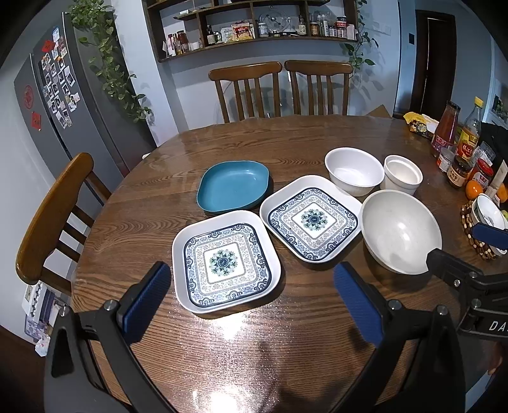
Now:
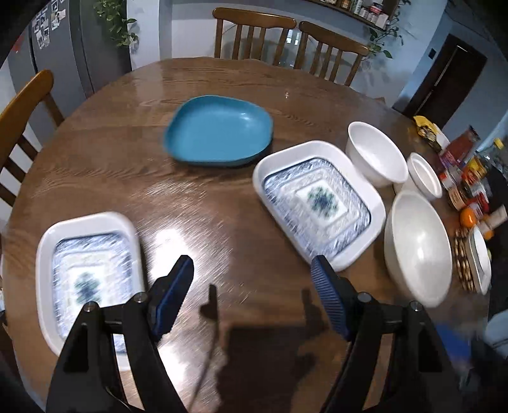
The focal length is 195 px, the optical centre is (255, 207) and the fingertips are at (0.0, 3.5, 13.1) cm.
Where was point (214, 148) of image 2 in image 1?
[232, 200]
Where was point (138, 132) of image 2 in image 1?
[177, 198]
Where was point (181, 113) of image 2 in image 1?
[204, 180]
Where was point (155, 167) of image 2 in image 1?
[195, 219]
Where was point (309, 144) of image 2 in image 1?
[299, 180]
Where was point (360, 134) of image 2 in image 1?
[336, 159]
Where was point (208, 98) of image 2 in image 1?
[220, 165]
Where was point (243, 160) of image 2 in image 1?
[252, 204]
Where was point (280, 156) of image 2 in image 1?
[277, 195]
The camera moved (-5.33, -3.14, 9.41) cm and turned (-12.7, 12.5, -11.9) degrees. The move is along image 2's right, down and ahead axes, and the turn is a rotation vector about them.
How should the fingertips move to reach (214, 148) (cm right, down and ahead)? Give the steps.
In image 1: (232, 200)
Lens distortion: too large to triangulate
Depth ≈ 23.7 cm
Right of the camera ≈ -5.2 cm
Down from the camera ≈ -7.5 cm
Offset = (right, down, depth) − fingertips = (-5.2, -7.5, 23.7) − (0.0, 3.5, 13.1) = (-5.2, -11.0, 10.6) cm
Between the fingers? no
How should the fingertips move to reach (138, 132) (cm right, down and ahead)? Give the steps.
In image 1: (177, 198)
Lens distortion: too large to triangulate
Depth ≈ 23.5 cm
Right of the camera ≈ -17.1 cm
Down from the camera ≈ -11.0 cm
Offset = (right, down, depth) − fingertips = (-17.1, -11.0, 23.5) − (0.0, 3.5, 13.1) = (-17.1, -14.5, 10.4) cm
Between the fingers? no
